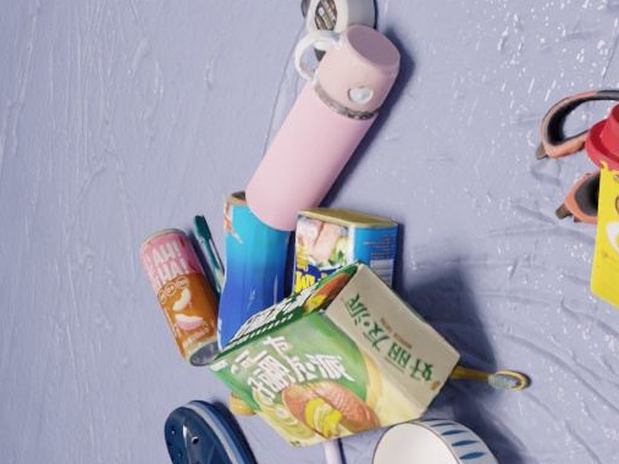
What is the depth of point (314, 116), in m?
0.928
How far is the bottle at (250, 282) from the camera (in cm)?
108.1
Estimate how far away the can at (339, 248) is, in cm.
96.6
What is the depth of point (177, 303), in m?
1.163
